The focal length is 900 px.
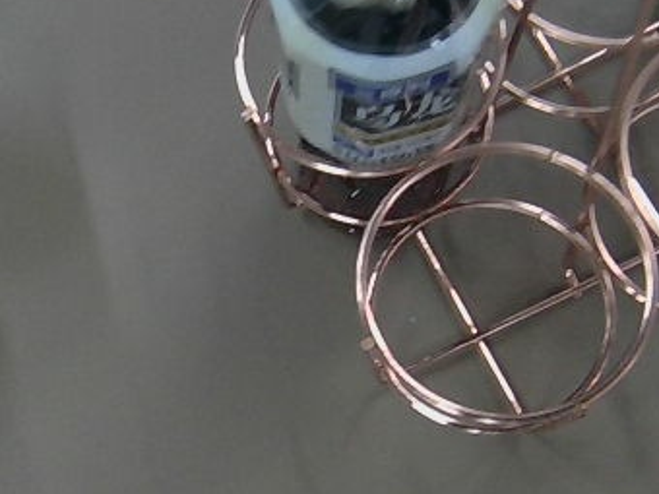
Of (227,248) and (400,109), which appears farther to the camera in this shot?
(227,248)

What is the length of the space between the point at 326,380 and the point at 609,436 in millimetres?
117

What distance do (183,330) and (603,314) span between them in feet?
0.588

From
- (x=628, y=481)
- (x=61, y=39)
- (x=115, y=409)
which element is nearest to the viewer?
(x=628, y=481)

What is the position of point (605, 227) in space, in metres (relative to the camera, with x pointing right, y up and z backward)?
(0.115, 0.007, -0.395)

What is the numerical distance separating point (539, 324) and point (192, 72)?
19.6 cm

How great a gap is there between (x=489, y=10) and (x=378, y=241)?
0.569 feet

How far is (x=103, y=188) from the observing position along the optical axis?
0.420 metres

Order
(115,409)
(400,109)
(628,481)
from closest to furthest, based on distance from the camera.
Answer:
1. (400,109)
2. (628,481)
3. (115,409)

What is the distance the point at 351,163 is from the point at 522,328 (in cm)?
13.3

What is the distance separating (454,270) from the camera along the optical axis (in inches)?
15.61

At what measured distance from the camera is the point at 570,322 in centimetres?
38.7

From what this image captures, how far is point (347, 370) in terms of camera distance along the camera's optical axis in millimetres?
390

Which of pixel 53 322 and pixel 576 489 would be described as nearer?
pixel 576 489

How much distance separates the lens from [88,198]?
42.0 cm

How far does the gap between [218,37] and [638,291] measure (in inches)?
8.63

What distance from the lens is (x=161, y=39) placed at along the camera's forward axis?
0.436m

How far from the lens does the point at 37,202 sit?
1.383 feet

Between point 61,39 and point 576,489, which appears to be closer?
point 576,489

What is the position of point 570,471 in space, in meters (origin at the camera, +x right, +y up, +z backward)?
(0.098, -0.092, -0.372)

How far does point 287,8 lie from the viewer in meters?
0.234

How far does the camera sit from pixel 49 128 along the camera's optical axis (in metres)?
0.430

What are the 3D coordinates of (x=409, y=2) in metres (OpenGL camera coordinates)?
(0.019, 0.058, -0.226)
